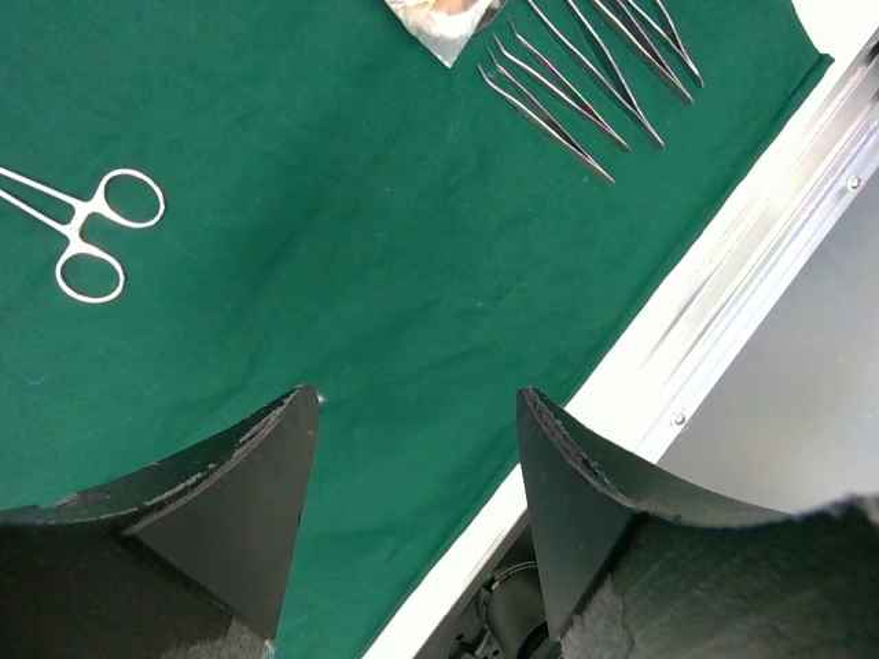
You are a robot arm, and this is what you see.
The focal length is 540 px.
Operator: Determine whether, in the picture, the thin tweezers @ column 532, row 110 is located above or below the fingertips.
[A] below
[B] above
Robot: B
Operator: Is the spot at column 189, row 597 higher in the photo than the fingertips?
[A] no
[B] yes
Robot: A
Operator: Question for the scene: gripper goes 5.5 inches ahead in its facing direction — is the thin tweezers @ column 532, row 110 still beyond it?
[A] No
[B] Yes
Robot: B
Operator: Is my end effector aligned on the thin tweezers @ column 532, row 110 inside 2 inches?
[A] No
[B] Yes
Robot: A
